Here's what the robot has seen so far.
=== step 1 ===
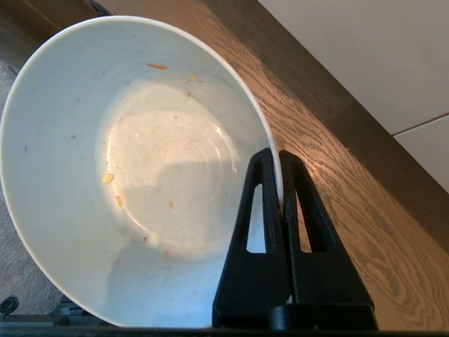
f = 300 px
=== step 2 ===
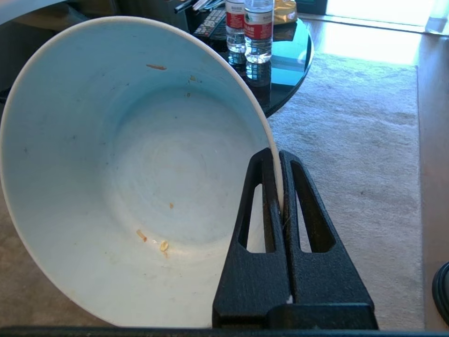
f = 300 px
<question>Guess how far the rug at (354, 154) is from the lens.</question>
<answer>Approx. 1.060m</answer>
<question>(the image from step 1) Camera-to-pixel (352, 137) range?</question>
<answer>Approx. 0.624m</answer>
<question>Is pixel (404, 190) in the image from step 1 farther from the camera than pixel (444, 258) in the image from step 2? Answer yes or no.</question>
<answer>No</answer>
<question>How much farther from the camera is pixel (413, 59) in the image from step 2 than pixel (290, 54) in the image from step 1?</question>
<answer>0.797m</answer>
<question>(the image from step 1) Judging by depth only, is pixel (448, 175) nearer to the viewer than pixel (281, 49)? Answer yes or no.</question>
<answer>Yes</answer>
